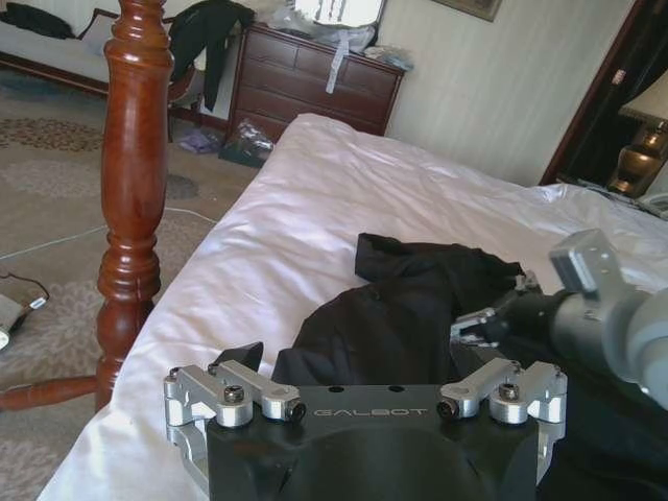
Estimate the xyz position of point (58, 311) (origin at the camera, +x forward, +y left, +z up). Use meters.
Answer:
(1.201, 0.815, -0.161)

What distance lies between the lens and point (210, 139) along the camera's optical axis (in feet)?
9.368

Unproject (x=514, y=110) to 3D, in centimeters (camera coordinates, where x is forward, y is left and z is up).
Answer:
(344.5, -149.5, 123.4)

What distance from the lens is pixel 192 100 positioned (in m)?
3.031

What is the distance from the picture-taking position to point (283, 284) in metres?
0.525

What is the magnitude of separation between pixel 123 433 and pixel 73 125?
2.900m

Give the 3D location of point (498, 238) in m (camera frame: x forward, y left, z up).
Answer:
(0.965, -0.380, 0.043)

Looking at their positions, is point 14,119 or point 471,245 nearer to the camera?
point 471,245

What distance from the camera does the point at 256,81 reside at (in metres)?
2.924

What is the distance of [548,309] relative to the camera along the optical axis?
387 millimetres

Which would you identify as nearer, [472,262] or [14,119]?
[472,262]

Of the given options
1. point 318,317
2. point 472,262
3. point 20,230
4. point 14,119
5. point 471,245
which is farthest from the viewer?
point 14,119

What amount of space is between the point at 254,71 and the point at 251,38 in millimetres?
211

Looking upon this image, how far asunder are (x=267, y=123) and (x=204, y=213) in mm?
1310

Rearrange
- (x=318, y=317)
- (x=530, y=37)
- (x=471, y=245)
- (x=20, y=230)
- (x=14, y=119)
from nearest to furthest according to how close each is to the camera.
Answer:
(x=318, y=317), (x=471, y=245), (x=20, y=230), (x=14, y=119), (x=530, y=37)

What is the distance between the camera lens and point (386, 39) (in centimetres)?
322.1

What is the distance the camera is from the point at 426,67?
330.9cm

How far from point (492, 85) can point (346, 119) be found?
1316 mm

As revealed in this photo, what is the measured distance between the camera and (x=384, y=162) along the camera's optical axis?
132.7cm

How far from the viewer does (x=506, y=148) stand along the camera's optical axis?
11.763 feet

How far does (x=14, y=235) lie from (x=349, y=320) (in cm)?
157.2

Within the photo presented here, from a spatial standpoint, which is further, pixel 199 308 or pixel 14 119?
pixel 14 119

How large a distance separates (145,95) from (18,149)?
2.026m
